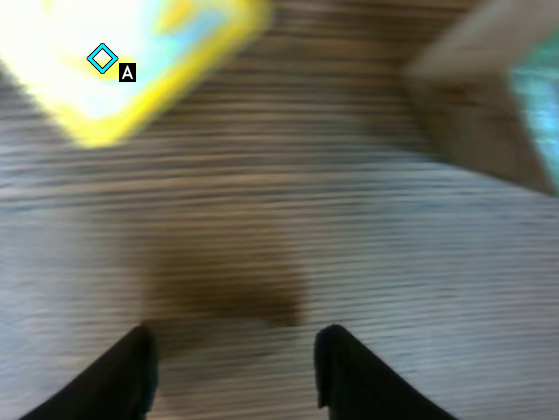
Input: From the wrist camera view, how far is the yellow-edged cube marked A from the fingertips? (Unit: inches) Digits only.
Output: 3
